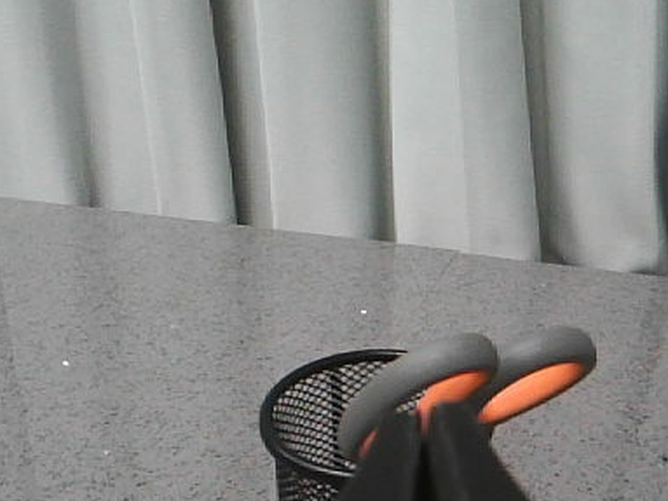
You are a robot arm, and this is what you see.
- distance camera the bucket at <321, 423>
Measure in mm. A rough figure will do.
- About 342 millimeters.
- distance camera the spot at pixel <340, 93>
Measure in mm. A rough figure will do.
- About 730 millimeters.
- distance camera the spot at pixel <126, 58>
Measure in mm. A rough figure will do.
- About 789 millimeters.
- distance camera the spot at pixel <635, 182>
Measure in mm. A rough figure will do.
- About 690 millimeters.
